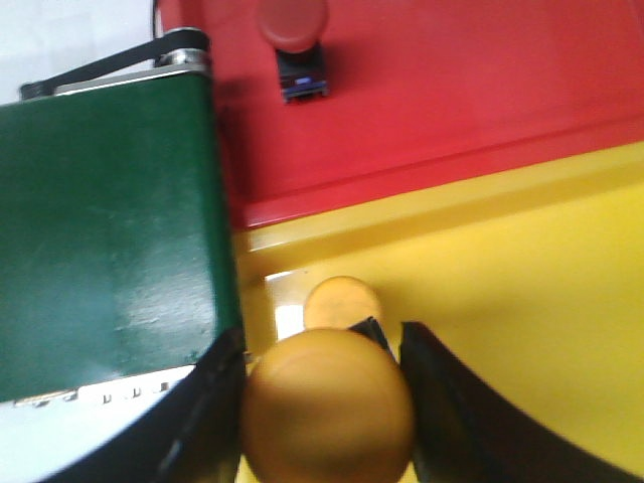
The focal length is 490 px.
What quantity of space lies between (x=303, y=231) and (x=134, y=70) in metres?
0.127

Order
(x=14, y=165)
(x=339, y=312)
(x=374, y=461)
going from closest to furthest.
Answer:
(x=374, y=461) → (x=339, y=312) → (x=14, y=165)

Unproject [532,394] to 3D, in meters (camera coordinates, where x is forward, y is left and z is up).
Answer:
(0.293, -0.125, -0.097)

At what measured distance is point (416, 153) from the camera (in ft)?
1.065

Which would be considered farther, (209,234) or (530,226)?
(530,226)

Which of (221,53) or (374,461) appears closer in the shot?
(374,461)

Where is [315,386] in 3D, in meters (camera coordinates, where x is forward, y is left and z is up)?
(0.097, 0.001, -0.031)

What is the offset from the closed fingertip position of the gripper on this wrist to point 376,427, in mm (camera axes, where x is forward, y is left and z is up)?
(-21, -8, -6)

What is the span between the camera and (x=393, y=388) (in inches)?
3.94

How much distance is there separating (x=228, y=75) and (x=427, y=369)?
0.289 m

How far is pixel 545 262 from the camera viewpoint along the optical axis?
307 millimetres

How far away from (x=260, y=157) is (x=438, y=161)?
0.114 m

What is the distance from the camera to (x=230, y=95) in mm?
334

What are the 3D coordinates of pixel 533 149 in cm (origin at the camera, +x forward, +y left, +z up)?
(29.5, -12.7, 4.8)

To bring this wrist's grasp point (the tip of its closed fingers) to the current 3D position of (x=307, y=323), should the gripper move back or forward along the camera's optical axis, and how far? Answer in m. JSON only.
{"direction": "forward", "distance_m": 0.113}

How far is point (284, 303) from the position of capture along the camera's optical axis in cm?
30.6

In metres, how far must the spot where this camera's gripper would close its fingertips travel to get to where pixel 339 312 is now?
0.113

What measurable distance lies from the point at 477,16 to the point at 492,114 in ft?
0.234

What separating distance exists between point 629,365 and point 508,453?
28.2cm

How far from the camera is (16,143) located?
259 millimetres

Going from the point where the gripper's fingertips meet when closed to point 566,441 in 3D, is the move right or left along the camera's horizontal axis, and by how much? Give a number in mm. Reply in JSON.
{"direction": "right", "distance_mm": 31}

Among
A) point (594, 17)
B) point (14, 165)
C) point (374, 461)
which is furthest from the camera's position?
point (594, 17)

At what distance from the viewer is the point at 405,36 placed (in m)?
0.340

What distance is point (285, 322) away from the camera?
0.997 feet

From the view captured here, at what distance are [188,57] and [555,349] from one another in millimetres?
267

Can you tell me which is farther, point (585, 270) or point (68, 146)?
point (585, 270)

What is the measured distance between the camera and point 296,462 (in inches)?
3.69
